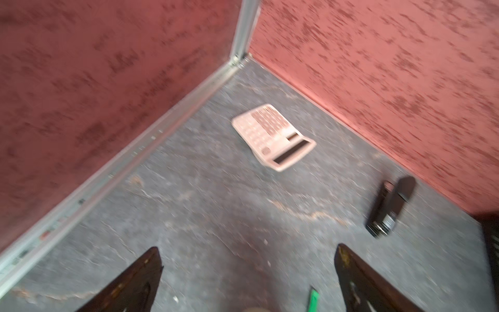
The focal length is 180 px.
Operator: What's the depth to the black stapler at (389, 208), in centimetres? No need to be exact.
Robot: 35
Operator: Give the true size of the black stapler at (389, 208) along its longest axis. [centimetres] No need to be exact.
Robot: 15
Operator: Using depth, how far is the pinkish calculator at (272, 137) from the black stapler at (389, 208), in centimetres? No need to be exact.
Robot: 27
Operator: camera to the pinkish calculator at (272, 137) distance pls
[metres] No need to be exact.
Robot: 0.36
